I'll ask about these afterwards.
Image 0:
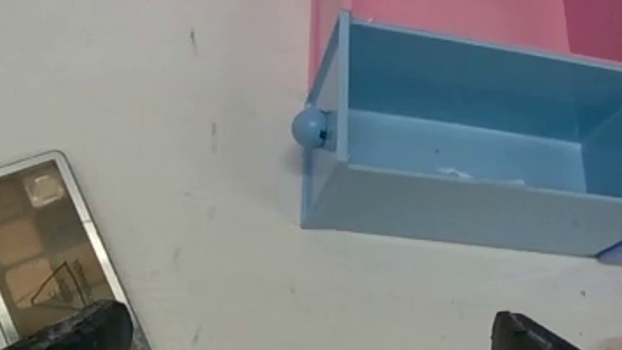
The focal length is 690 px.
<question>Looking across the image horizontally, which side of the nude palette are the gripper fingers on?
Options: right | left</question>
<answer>right</answer>
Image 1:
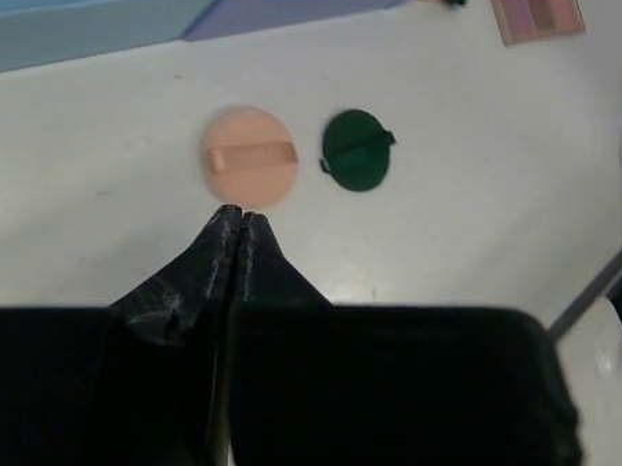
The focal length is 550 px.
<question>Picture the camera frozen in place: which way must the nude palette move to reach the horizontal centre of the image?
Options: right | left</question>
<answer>left</answer>
